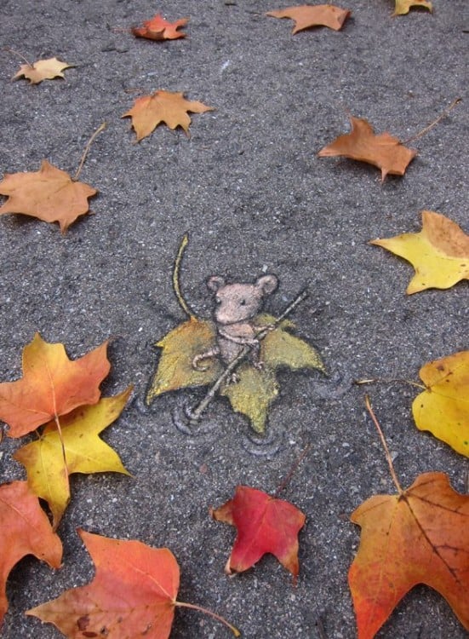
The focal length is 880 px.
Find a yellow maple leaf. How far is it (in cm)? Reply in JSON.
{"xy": [75, 451], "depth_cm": 54.3}
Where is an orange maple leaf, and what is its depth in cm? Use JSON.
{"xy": [371, 148], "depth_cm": 71.7}
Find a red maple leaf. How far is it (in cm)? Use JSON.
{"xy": [261, 529], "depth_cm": 51.3}
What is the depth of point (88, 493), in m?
0.541
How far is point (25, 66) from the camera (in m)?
0.849
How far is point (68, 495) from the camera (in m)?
0.529
